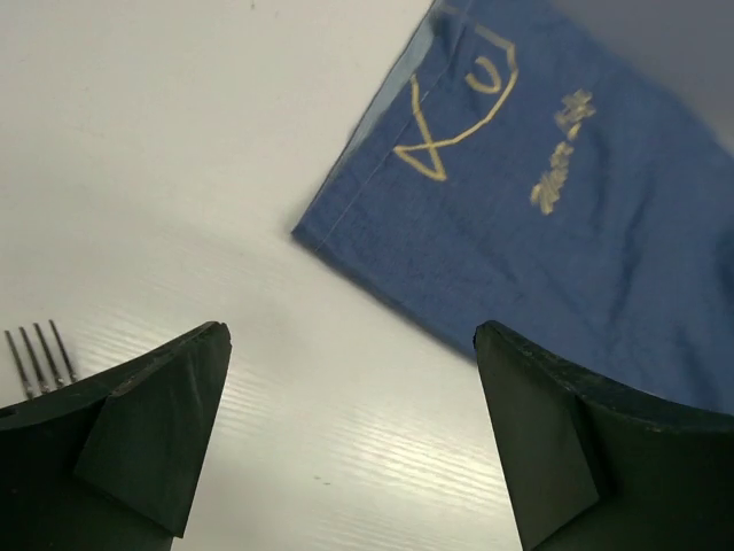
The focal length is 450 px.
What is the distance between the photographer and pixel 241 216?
0.307m

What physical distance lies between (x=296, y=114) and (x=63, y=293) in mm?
206

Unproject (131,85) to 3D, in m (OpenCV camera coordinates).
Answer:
(-0.169, -0.139, 0.314)

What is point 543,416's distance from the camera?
0.097 metres

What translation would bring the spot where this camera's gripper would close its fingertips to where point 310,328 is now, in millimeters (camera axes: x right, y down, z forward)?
(-34, 14, 146)

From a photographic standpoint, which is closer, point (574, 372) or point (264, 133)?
point (574, 372)

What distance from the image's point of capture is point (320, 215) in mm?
320

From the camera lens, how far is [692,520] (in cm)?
5.7

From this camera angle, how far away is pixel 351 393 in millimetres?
289

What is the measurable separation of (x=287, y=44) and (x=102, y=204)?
0.205m

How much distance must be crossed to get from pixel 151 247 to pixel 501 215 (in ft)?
0.885

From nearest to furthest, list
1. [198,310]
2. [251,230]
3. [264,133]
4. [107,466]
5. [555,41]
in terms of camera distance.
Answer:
[107,466]
[198,310]
[251,230]
[264,133]
[555,41]

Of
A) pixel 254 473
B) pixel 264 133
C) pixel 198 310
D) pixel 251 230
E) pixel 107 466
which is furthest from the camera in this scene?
pixel 264 133

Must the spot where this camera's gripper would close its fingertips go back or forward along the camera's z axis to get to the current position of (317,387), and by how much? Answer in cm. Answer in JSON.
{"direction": "forward", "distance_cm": 13.4}

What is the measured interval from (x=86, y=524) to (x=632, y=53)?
1.954 ft

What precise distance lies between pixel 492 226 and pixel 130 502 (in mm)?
330

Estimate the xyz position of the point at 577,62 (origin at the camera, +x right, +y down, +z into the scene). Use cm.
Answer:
(22.2, -23.4, 47.5)

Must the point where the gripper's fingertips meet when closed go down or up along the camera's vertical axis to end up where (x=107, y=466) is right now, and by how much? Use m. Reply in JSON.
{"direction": "down", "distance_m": 0.018}

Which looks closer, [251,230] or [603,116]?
[251,230]

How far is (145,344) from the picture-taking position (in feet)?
0.852

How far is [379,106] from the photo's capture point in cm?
38.0

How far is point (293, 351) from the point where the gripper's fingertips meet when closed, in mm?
146

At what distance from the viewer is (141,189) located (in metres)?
0.291

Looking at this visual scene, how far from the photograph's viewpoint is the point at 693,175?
49.0cm

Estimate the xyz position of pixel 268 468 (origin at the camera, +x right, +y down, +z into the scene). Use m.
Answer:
(-0.059, 0.108, 0.258)

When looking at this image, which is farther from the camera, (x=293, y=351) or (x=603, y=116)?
(x=603, y=116)

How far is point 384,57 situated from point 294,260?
224 mm
